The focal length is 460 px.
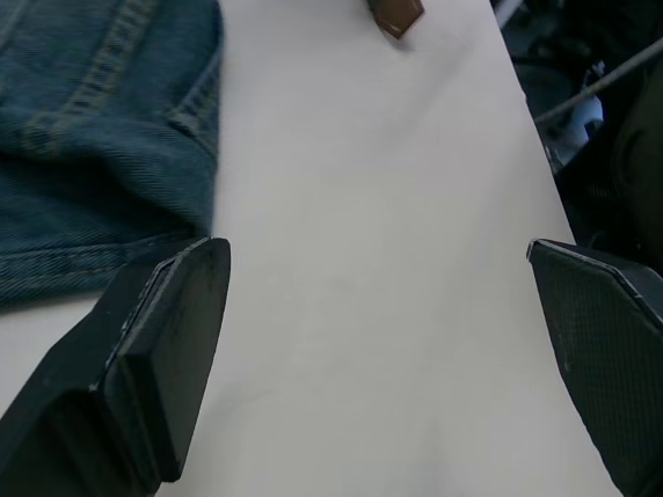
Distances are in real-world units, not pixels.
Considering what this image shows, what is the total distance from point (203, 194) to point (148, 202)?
0.021 metres

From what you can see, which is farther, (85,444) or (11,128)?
(11,128)

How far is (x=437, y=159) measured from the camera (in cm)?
25.6

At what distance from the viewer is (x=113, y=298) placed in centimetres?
6.6

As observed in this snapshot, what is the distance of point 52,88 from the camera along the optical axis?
0.188 meters

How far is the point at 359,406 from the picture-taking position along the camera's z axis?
0.160m

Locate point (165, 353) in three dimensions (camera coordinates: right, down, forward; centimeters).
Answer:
(-2.3, 1.5, 6.3)

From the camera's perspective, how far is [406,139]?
0.259 m

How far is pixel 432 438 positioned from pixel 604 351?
0.102m

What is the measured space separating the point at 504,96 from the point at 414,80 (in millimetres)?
72

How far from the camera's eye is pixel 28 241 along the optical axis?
15.2 cm

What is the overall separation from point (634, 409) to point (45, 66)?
23.1cm

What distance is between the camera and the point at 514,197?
0.838 ft

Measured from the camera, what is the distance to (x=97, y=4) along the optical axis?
218 mm

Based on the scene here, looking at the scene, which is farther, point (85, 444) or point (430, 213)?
point (430, 213)

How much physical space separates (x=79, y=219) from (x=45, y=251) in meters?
0.017

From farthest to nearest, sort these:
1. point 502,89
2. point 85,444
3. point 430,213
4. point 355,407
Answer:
point 502,89
point 430,213
point 355,407
point 85,444

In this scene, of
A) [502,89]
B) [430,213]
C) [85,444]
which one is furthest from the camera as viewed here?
[502,89]

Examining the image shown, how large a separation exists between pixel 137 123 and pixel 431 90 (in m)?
0.188

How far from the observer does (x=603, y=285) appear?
7.3cm

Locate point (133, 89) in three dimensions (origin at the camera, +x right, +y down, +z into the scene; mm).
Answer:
(-86, -69, 201)

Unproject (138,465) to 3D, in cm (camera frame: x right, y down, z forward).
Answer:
(-2.6, 3.0, 6.3)

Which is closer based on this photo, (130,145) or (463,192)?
(130,145)
